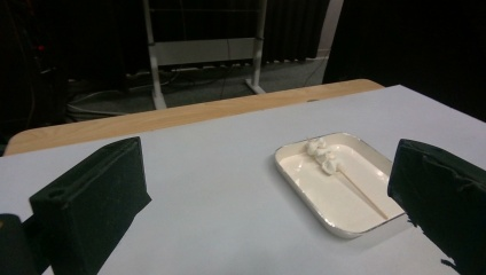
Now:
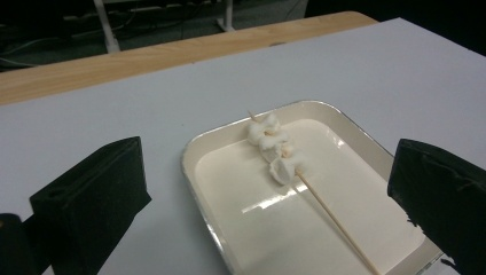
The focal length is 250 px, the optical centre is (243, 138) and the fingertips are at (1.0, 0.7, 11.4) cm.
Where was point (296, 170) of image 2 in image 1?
[337, 167]
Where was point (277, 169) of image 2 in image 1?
[327, 165]
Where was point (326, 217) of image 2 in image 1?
[356, 192]
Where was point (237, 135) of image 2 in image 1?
[300, 150]
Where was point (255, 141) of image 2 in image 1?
[312, 152]
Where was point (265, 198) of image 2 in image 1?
[320, 180]
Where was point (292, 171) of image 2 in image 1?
[335, 167]
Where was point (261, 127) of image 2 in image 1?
[316, 144]
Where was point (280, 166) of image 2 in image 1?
[328, 164]
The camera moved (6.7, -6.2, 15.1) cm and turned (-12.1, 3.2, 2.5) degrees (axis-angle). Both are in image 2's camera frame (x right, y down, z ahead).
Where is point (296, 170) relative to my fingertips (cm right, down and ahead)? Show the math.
Same point in image 1: (337, 167)
Lens distortion: small
Without the rotation = (337, 167) rotated by (12.1, -3.2, -2.5) degrees = (321, 110)
Parallax in y = 110 - 170 = -60 px
Pixels from centre = 110 - 138 = -28 px
Depth = (focal length * move down - pixels from centre * move ahead) / parallax = (250 * (-6.2) - (-28) * 15.1) / (-60) = (-1550 - (-422.8)) / (-60) = -1127.2 / (-60) = 18.8 cm
Right of the camera = (x - centre x) * depth / focal length = (296 - 243) * 18.8 / 250 = 4.0 cm
Down from the camera = (y - centre y) * depth / focal length = (170 - 138) * 18.8 / 250 = 2.4 cm
Offset = (right, down, depth) - fingertips = (4.0, 2.4, 18.8) - (1.0, 0.7, 11.4) = (3.0, 1.7, 7.4) cm
If I closed now, would that point be between the fingertips? no
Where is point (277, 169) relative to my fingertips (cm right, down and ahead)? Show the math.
Same point in image 1: (327, 165)
Lens distortion: small
Without the rotation = (327, 165) rotated by (12.1, -3.2, -2.5) degrees = (312, 109)
Parallax in y = 109 - 169 = -60 px
Pixels from centre = 109 - 138 = -29 px
Depth = (focal length * move down - pixels from centre * move ahead) / parallax = (250 * (-6.2) - (-29) * 15.1) / (-60) = (-1550 - (-437.9)) / (-60) = -1112.1 / (-60) = 18.5 cm
Right of the camera = (x - centre x) * depth / focal length = (277 - 243) * 18.5 / 250 = 2.5 cm
Down from the camera = (y - centre y) * depth / focal length = (169 - 138) * 18.5 / 250 = 2.3 cm
Offset = (right, down, depth) - fingertips = (2.5, 2.3, 18.5) - (1.0, 0.7, 11.4) = (1.5, 1.6, 7.1) cm
If I closed now, would that point be between the fingertips? no
